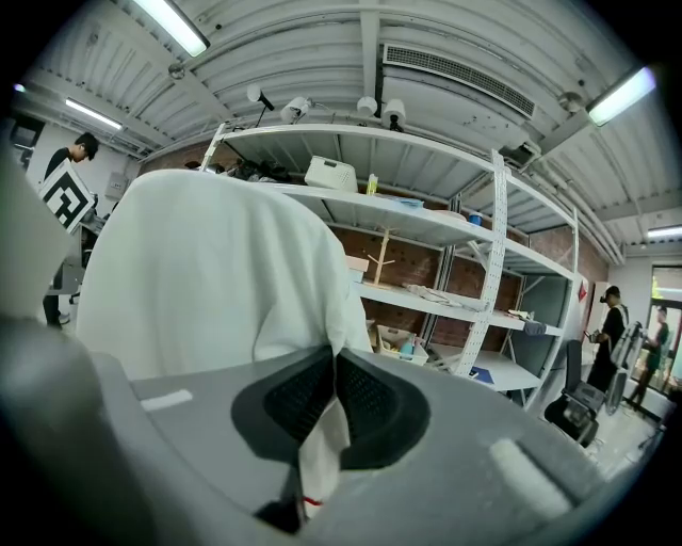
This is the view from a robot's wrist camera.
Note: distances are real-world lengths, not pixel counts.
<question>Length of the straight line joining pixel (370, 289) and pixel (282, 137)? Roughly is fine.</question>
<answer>110 cm.</answer>
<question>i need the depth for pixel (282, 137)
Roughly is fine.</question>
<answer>85 cm.</answer>
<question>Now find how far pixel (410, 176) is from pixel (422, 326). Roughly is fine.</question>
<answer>122 cm.</answer>
